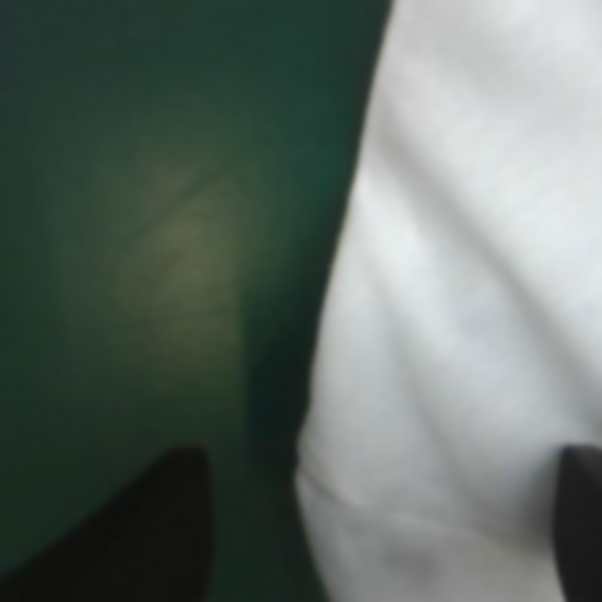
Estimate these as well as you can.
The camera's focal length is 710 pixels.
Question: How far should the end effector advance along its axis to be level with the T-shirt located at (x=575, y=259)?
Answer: Approximately 6mm

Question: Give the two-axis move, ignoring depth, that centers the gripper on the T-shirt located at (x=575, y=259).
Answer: Right 29mm, then up 40mm

